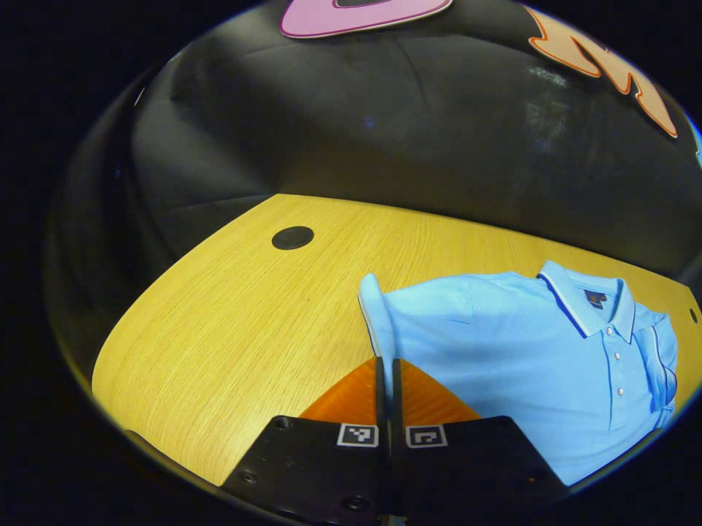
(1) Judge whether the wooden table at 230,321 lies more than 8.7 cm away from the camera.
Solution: yes
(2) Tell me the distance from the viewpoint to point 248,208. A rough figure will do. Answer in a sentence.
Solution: It's roughly 41 cm from the lens.
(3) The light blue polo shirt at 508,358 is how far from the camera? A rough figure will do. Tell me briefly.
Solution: Maybe 14 cm.
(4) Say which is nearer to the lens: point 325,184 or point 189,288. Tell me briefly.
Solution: Point 189,288.
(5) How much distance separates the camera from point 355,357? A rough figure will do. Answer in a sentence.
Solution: Its depth is about 15 cm.
